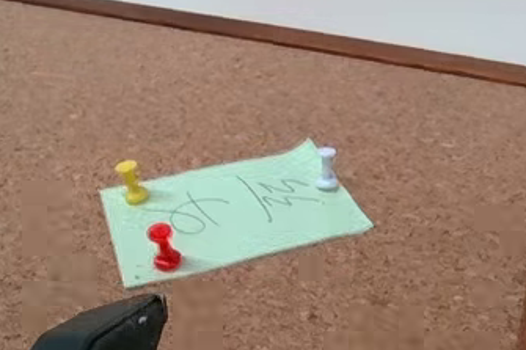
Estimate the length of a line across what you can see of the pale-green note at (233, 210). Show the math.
True span ~ 6.8 cm
Edge pixels: (111, 240), (320, 190)
Span in pixels = sqrt((320 - 111)**2 + (240 - 190)**2) = 215 px
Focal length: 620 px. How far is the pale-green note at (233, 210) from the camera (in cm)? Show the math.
Distance from the camera = focal length * true span / span in pixels = 620 * 6.8 / 215 = 19.6 cm
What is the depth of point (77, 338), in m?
0.08
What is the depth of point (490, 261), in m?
0.18
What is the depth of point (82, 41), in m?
0.29
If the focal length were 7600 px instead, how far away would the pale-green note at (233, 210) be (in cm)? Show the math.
Distance from the camera = focal length * true span / span in pixels = 7600 * 6.8 / 215 = 240.4 cm
